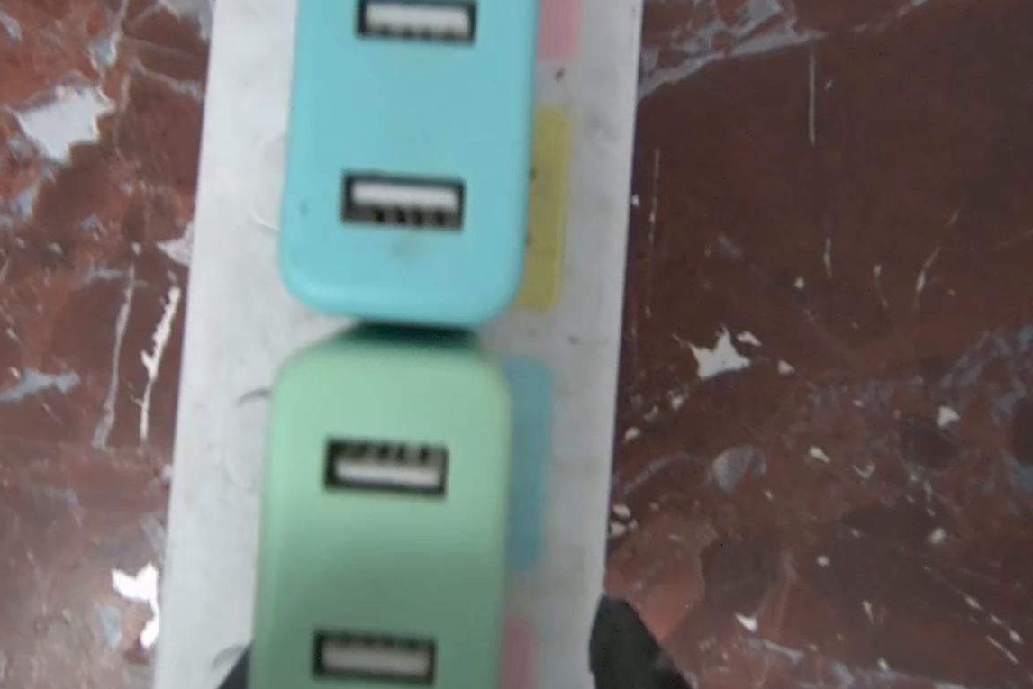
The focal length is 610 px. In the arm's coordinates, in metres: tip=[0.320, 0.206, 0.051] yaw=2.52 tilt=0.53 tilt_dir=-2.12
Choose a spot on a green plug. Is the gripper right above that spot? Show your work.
Green plug: at (384, 557)
Going straight down, the gripper lands at: (436, 627)
Offset right in the image ≈ -0.004 m
Offset up in the image ≈ 0.022 m
Image right, in the arm's axes = (cos(yaw), sin(yaw)) = (cos(2.52), sin(2.52)) = (-0.813, 0.582)
Image up, in the arm's axes = (-sin(yaw), cos(yaw)) = (-0.582, -0.813)
Move = offset right × image right + offset up × image up = -0.004 × (-0.813, 0.582) + 0.022 × (-0.582, -0.813) = (-0.010, -0.020) m
Target = tip + move = (0.320, 0.206) + (-0.010, -0.020) = (0.310, 0.186) m
Distance to move = √((-0.010)² + (-0.020)²) = 0.022 m
Lined up (within 0.02 m)? 0.022 ≥ 0.02, so no
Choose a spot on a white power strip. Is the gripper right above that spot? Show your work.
White power strip: at (211, 390)
Going straight down, the gripper lands at: (436, 627)
Offset right in the image ≈ -0.040 m
Offset up in the image ≈ 0.033 m
Image right, in the arm's axes = (cos(yaw), sin(yaw)) = (cos(2.52), sin(2.52)) = (-0.813, 0.582)
Image up, in the arm's axes = (-sin(yaw), cos(yaw)) = (-0.582, -0.813)
Move = offset right × image right + offset up × image up = -0.040 × (-0.813, 0.582) + 0.033 × (-0.582, -0.813) = (0.013, -0.050) m
Target = tip + move = (0.320, 0.206) + (0.013, -0.050) = (0.333, 0.156) m
Distance to move = √(0.013² + (-0.050)²) = 0.052 m
Lined up (within 0.02 m)? 0.052 ≥ 0.02, so no
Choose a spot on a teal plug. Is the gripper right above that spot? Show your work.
Teal plug: at (411, 118)
Going straight down, the gripper lands at: (436, 627)
Offset right in the image ≈ 0.000 m
Offset up in the image ≈ 0.064 m
Image right, in the arm's axes = (cos(yaw), sin(yaw)) = (cos(2.52), sin(2.52)) = (-0.813, 0.582)
Image up, in the arm's axes = (-sin(yaw), cos(yaw)) = (-0.582, -0.813)
Move = offset right × image right + offset up × image up = 0.000 × (-0.813, 0.582) + 0.064 × (-0.582, -0.813) = (-0.037, -0.052) m
Target = tip + move = (0.320, 0.206) + (-0.037, -0.052) = (0.283, 0.154) m
Distance to move = √((-0.037)² + (-0.052)²) = 0.064 m
Lined up (within 0.02 m)? 0.064 ≥ 0.02, so no
